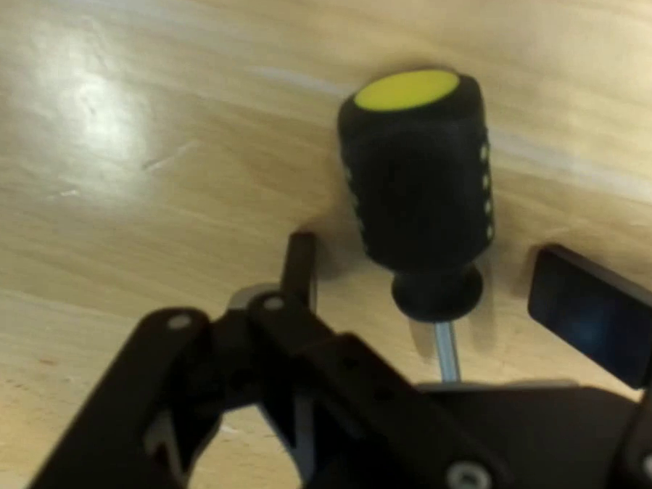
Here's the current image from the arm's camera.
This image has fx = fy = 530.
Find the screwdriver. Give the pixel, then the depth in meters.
[417, 188], 0.121 m

